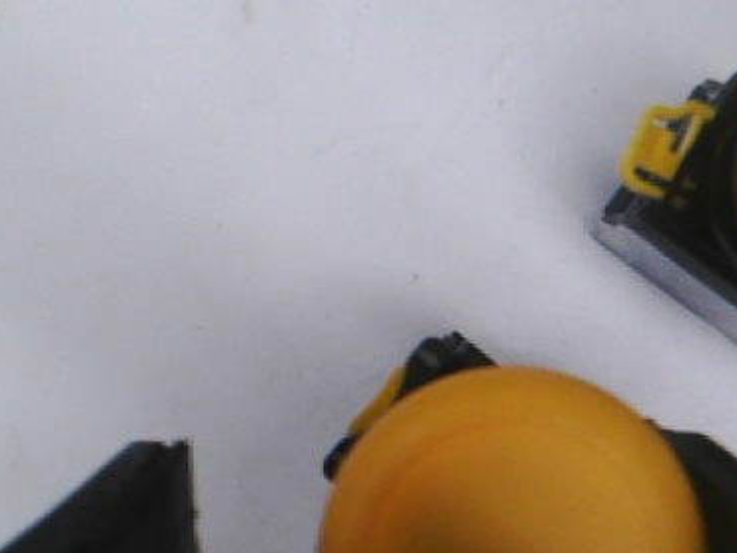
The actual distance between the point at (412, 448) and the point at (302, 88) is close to 0.09 m.
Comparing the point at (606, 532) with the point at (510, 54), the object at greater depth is the point at (510, 54).
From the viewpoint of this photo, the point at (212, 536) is 0.17 m away.
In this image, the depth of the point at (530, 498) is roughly 0.10 m.
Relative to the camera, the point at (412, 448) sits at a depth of 0.10 m.
